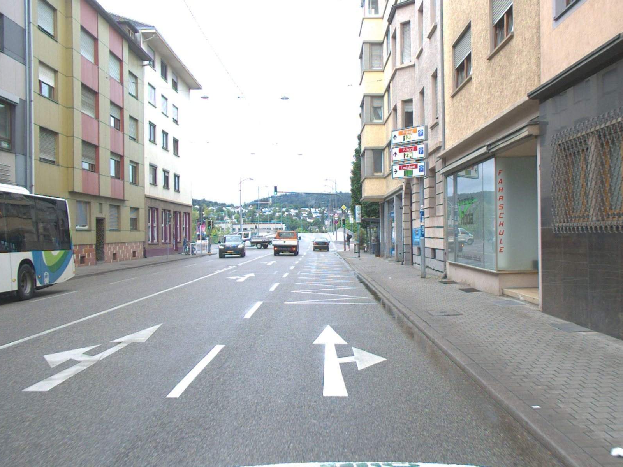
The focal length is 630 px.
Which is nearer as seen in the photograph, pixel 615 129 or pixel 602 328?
pixel 615 129

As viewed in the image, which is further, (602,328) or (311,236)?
(311,236)

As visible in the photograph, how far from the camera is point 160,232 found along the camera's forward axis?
2001 inches

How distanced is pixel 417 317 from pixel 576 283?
3.05 metres

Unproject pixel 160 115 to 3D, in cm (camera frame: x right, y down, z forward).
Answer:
(-1219, -909, 5127)

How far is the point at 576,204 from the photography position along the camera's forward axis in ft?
32.6

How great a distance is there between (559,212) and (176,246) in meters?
49.5

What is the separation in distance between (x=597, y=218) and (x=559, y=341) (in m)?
1.85

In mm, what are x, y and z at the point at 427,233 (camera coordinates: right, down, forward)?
(4423, 8, 23750)

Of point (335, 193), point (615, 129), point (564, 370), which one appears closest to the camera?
point (564, 370)

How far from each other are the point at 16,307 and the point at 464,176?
13.8 m

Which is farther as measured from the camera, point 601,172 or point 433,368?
point 601,172

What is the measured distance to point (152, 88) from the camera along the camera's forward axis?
49.2m

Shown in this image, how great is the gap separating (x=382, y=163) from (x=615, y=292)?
102ft

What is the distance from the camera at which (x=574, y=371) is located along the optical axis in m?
6.99

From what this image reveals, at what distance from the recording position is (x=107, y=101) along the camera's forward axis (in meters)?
37.6

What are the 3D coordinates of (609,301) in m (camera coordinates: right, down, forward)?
(4.24, 0.93, 8.78)

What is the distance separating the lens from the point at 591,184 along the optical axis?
30.3 feet

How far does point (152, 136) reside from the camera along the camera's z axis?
49161mm

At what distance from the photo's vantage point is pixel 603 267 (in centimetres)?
895

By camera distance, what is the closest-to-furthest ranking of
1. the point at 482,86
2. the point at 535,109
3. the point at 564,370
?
the point at 564,370 → the point at 535,109 → the point at 482,86

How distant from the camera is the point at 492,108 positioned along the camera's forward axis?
48.6ft

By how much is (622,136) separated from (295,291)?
11.0 metres
